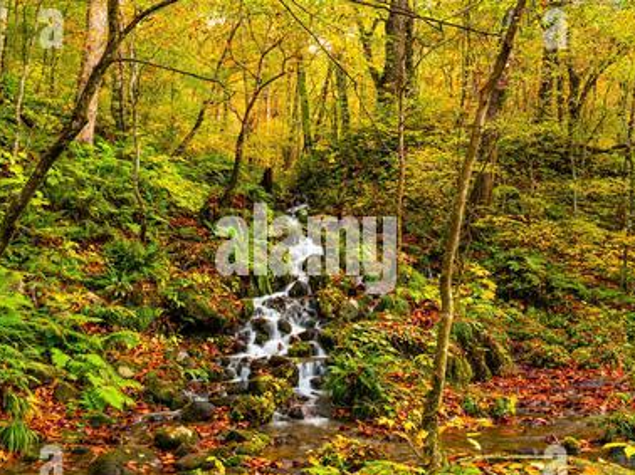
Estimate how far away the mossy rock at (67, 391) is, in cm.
672.3
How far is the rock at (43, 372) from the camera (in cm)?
674.2
